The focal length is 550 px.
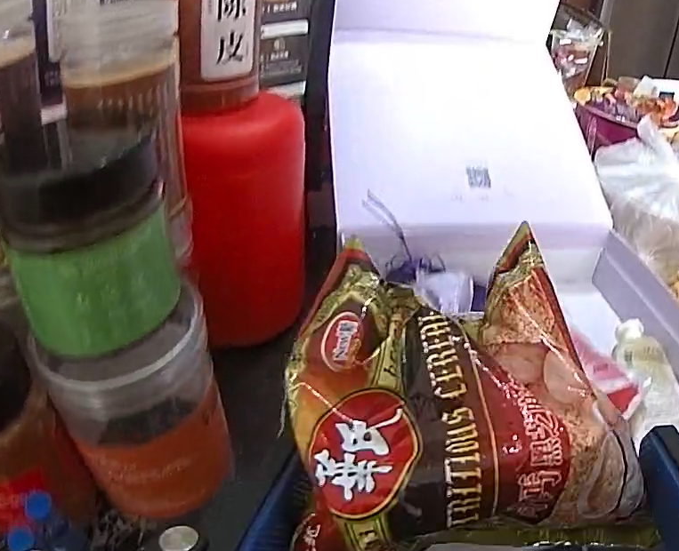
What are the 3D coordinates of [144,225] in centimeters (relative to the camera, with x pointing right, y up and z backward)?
(-7.2, 1.8, -19.1)

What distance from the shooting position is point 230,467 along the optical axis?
0.902 ft

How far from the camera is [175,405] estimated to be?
0.219 metres

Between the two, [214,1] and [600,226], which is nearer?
[214,1]

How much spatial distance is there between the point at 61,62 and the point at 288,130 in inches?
5.61

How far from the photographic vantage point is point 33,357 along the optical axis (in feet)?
0.677

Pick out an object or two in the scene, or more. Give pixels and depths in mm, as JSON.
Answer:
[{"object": "squat red plastic canister", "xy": [242, 216], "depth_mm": 312}, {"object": "white label", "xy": [214, 11], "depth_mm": 266}, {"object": "black lid", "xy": [78, 187], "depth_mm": 165}]

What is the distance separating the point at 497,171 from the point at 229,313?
230mm

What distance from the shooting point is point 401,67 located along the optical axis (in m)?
0.455

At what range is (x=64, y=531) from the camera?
0.205 meters

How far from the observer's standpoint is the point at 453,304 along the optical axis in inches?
12.41

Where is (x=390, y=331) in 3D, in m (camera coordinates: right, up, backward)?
(0.009, -0.010, -0.098)

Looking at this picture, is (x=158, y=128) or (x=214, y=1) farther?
(x=214, y=1)

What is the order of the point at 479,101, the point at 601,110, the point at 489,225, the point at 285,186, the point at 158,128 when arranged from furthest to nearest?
the point at 601,110 → the point at 479,101 → the point at 489,225 → the point at 285,186 → the point at 158,128

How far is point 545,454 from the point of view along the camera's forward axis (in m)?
0.075

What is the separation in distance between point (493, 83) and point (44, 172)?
40.1cm

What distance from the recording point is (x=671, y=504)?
0.260 ft

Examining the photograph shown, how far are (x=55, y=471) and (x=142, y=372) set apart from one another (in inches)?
3.19
